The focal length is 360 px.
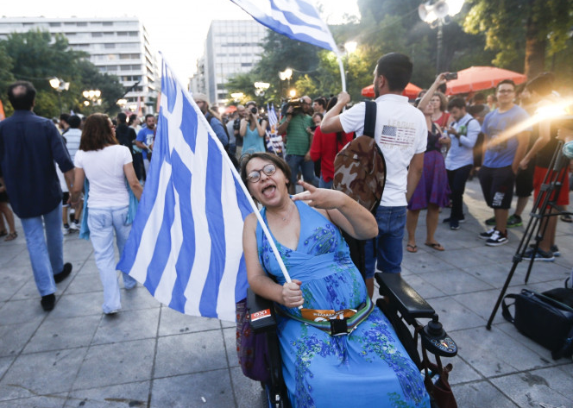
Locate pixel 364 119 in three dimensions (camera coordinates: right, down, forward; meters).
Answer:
(0.56, -0.61, 2.57)

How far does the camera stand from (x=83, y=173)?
3400mm

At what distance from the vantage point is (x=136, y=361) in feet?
9.25

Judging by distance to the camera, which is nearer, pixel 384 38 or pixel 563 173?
pixel 563 173

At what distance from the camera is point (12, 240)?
5.97 m

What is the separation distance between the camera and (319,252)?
6.50ft

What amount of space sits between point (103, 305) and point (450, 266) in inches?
150

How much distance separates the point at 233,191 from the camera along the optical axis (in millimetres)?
2211

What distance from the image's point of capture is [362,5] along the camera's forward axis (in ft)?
123

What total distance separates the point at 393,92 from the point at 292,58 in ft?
131

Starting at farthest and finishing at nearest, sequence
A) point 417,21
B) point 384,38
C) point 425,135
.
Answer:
point 417,21 > point 384,38 > point 425,135

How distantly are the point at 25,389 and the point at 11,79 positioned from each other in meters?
37.0

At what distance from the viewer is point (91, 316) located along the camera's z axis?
3.49 metres

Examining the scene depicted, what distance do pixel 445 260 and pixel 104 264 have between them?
3856mm

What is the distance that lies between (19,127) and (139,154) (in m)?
6.17

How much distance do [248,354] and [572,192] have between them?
840 cm

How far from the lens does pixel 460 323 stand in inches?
123

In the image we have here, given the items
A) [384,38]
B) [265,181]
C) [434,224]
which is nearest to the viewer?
[265,181]

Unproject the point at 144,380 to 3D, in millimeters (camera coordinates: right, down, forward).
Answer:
(-1010, 1258, 2613)

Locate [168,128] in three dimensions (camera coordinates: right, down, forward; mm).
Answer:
(-766, -489, 2351)

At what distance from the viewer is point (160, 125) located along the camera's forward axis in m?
2.49

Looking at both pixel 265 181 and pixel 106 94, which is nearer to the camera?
pixel 265 181

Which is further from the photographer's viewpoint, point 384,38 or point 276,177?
point 384,38
